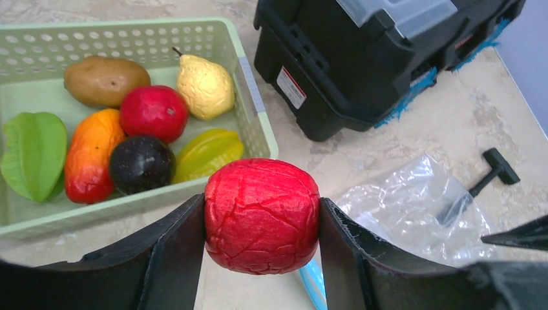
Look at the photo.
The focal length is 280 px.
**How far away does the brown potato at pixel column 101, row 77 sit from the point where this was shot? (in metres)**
I'd estimate 0.318 metres.

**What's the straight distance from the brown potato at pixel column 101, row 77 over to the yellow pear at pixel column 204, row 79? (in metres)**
roughly 0.116 metres

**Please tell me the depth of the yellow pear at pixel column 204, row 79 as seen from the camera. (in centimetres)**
The depth is 33.5 centimetres.

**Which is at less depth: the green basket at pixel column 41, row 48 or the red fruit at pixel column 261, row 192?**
The red fruit is closer.

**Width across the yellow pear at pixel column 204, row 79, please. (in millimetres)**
Something like 64 millimetres.

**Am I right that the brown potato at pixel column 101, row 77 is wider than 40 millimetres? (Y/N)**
Y

